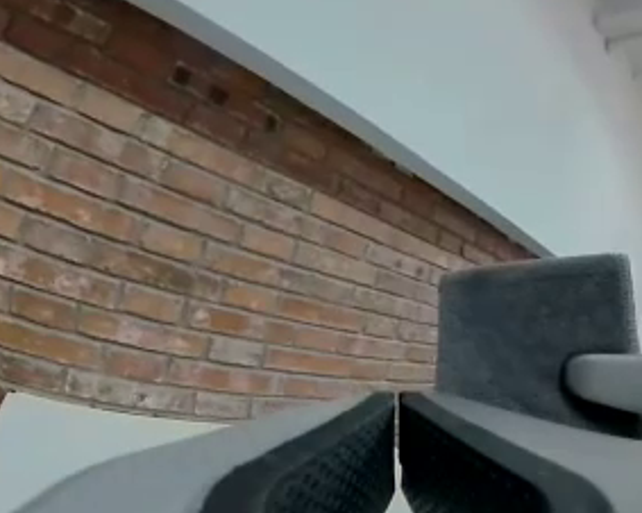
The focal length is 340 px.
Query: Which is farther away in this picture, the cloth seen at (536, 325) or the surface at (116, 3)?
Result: surface at (116, 3)
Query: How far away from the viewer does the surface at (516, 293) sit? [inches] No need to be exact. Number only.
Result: 7
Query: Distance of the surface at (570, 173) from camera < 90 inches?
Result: yes
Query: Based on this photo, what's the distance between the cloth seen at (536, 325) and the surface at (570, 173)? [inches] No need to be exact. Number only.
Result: 54
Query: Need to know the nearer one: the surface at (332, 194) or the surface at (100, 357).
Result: surface at (100, 357)
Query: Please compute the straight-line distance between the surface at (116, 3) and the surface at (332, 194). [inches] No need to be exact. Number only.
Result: 23
